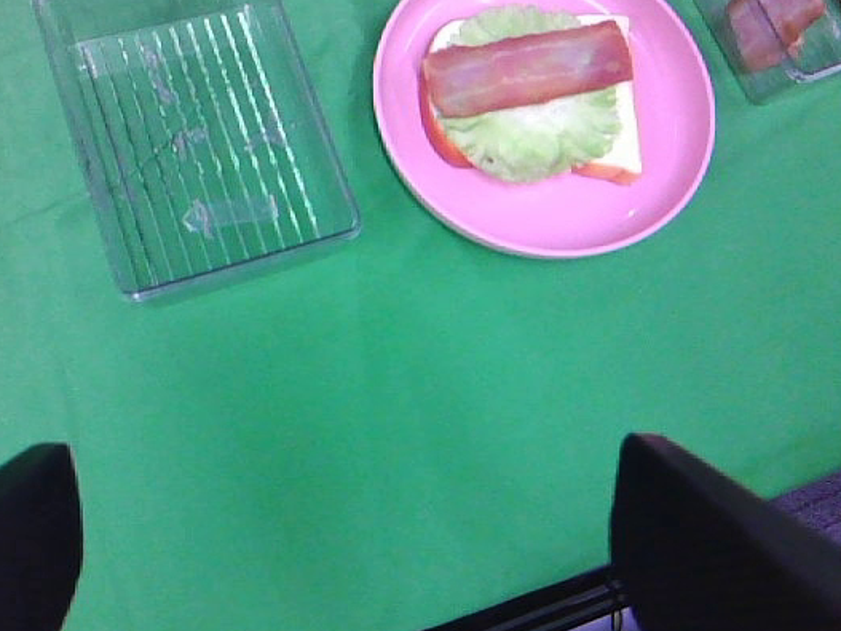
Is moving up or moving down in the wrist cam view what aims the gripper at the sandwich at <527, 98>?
The answer is up.
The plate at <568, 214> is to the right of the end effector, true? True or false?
true
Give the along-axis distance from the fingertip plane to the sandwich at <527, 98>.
Something like 15in.
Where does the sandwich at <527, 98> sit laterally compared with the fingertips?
Something like 5in right.
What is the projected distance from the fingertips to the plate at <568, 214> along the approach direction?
It's 14in.
